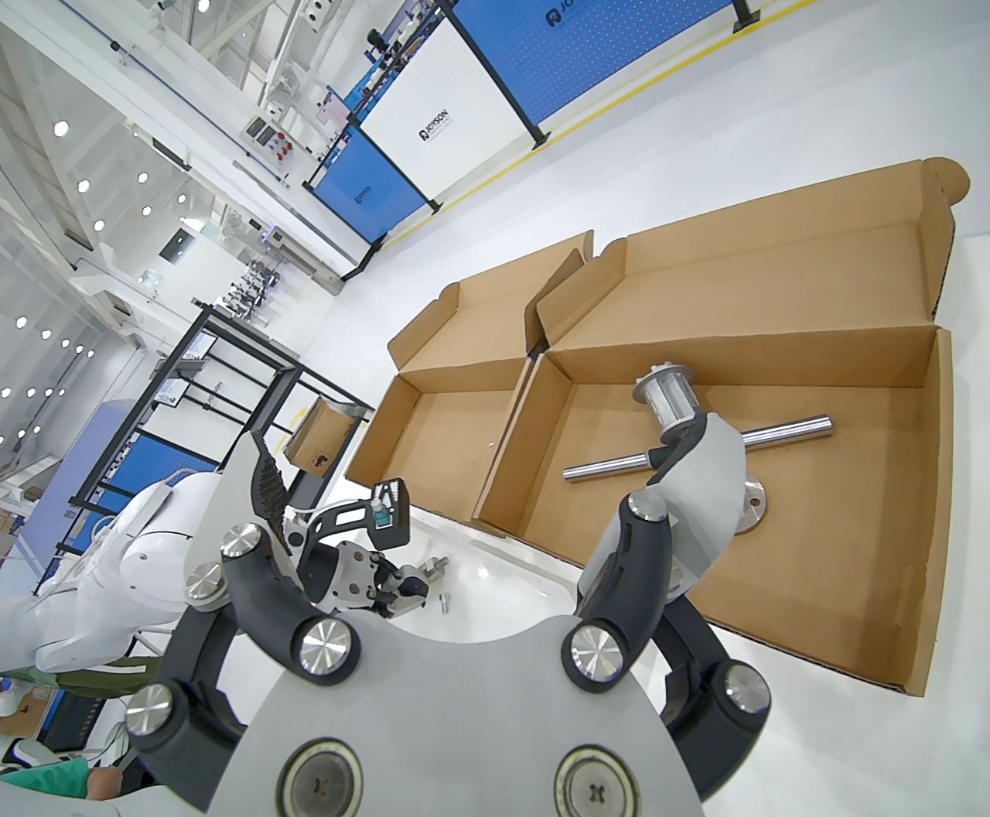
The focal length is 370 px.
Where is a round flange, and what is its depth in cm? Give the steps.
Position in the image: (754, 506)
Endpoints: (749, 529), (758, 479)
Apparent size = √((758 − 749)² + (529 − 479)²) = 51 px
Real size ≈ 4.0 cm
Depth = focal length × real size / apparent size = 370 × 4.0 / 51 = 29.0 cm
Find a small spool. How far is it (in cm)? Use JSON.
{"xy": [665, 390], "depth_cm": 34.5}
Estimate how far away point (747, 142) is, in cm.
145.1
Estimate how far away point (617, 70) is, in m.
2.366
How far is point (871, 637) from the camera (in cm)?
21.2
